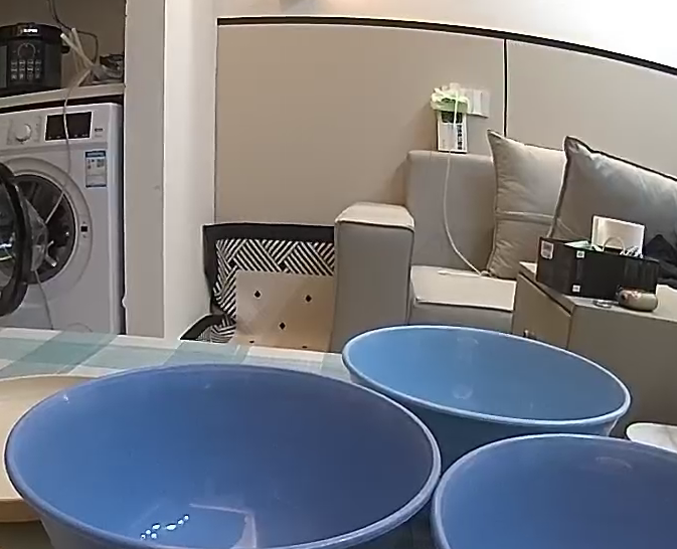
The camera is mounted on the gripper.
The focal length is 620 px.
Looking through the camera, the surface at (446,464) is about 0.28 m away.
The z-distance from the camera to the surface at (350,69) is 2.16 m.
The depth of the surface at (511,236) is 1.89 m.
The real-world distance between the surface at (117,416) and the surface at (367,433) is approximately 0.12 m.
The surface at (117,416) is at a depth of 0.27 m.
